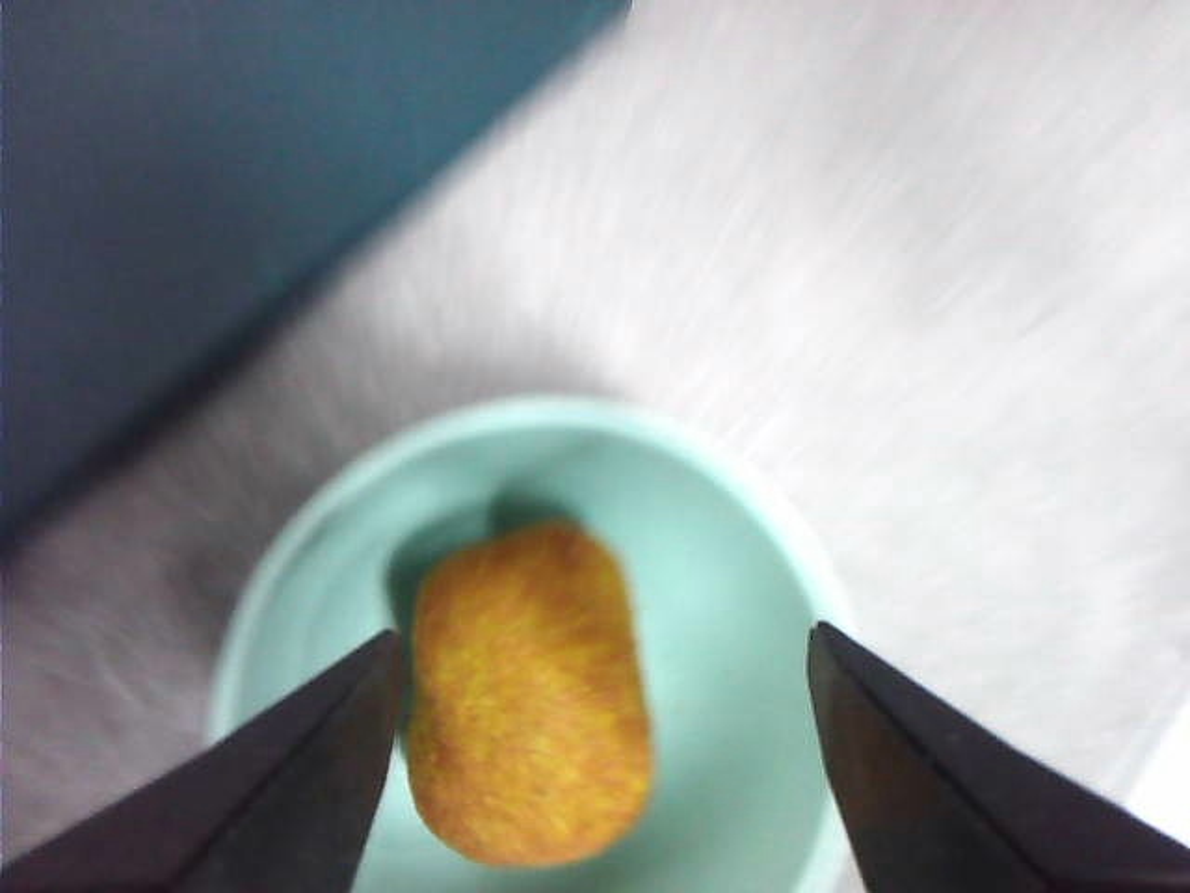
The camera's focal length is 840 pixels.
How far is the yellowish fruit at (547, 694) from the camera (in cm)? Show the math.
Real size ≈ 4.7 cm
Edge pixels: (411, 716), (643, 679)
Size in the image = sqrt((643 - 411)^2 + (716 - 679)^2) = 235 px
Depth = focal length * real size / size in the image = 840 * 4.7 / 235 = 16.8 cm
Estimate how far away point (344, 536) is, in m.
0.183
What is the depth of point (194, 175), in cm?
20.0
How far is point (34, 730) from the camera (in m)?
0.183
